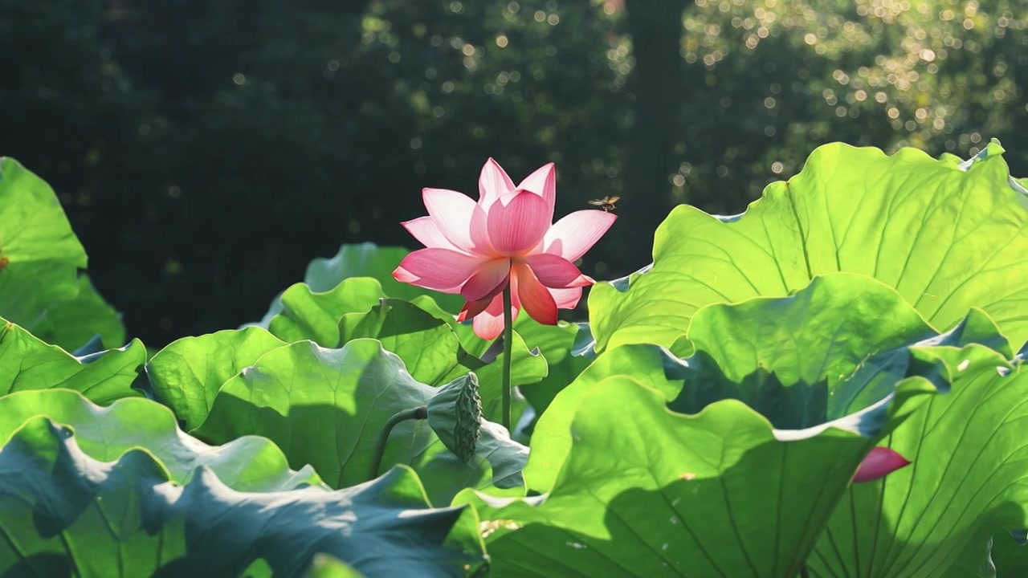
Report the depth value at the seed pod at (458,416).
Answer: 1.63m
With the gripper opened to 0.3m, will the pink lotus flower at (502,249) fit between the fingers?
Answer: yes
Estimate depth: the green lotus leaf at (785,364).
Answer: 1.60m
